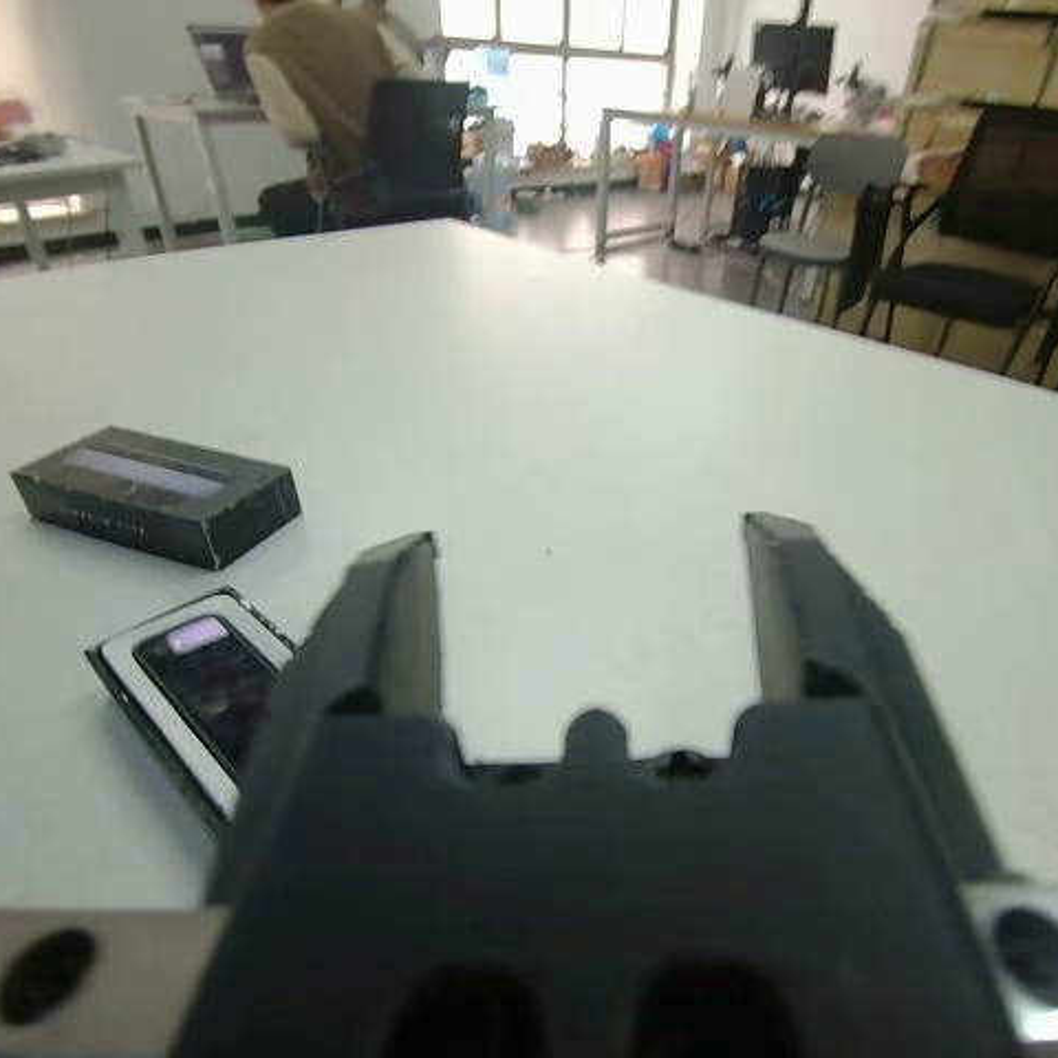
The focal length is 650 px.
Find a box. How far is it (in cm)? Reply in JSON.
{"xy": [188, 505], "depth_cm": 28.3}
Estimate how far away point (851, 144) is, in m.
2.333
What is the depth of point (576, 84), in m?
4.102
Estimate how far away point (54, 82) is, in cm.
271.1
